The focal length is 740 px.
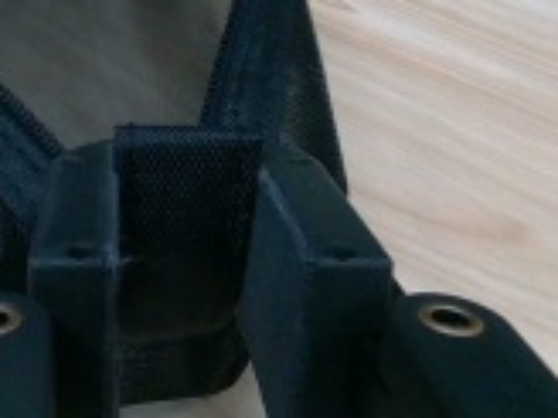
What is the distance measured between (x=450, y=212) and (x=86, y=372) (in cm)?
15.0

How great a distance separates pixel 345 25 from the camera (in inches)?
9.89

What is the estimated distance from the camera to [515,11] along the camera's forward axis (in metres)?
0.272

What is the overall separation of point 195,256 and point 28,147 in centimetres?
2.7

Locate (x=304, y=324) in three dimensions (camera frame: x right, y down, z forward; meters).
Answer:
(0.002, 0.012, 0.079)

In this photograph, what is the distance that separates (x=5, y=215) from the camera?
0.094m

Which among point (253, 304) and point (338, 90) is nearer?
point (253, 304)

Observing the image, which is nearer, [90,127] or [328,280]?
[328,280]

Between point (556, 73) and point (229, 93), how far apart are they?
0.169 m

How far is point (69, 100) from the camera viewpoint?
208 millimetres

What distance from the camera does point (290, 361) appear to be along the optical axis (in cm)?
8.2

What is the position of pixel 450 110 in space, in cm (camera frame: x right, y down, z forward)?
(4.9, -3.0, 23.5)

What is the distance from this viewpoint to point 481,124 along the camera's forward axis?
23.4 cm

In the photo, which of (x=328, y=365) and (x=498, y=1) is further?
(x=498, y=1)

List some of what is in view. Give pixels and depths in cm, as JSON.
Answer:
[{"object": "pouch", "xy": [66, 22], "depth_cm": 22.8}]

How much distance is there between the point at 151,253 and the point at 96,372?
2.3cm

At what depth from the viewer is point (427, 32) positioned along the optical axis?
0.257 meters

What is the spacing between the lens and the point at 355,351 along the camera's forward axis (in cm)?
8.1
